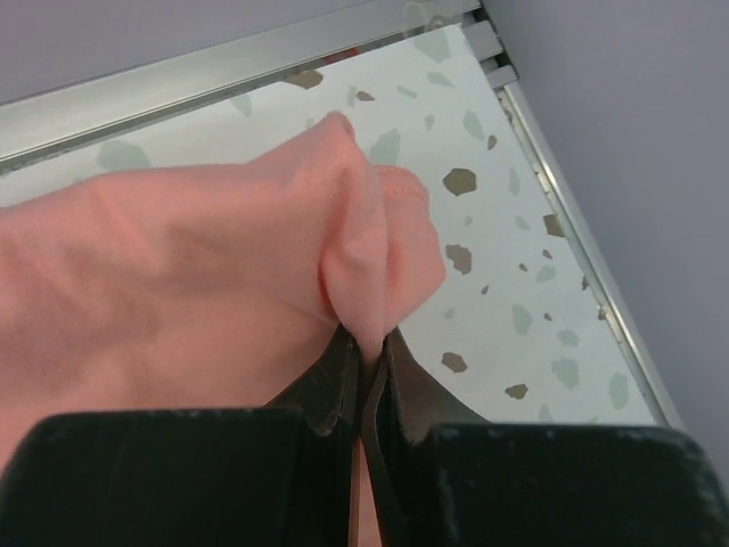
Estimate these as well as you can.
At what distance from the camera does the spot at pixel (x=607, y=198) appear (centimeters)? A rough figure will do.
The camera is 28 cm from the spot at pixel (x=607, y=198).
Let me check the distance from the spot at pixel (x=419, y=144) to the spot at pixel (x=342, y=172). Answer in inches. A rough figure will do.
roughly 4 in
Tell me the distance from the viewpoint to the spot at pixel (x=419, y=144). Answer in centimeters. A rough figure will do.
Maybe 22 cm.
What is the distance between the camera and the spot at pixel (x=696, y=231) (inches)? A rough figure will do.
About 10 in from the camera.
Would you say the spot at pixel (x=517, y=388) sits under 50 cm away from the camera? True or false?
true
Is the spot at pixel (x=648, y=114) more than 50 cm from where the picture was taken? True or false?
false
